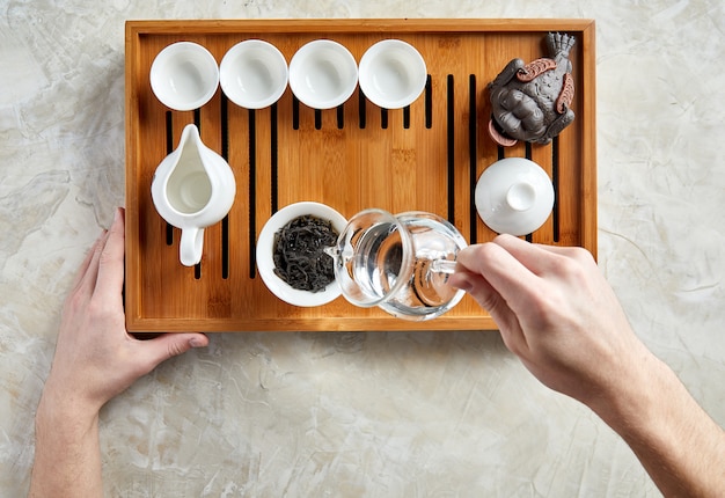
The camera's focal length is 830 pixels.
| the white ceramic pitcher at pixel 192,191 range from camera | 28.0 in |
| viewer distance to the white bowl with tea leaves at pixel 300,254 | 27.8 in |
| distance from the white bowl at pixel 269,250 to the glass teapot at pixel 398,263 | 5.1 in |
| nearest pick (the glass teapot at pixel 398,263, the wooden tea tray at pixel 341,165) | The glass teapot |
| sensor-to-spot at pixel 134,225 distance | 28.5 in |
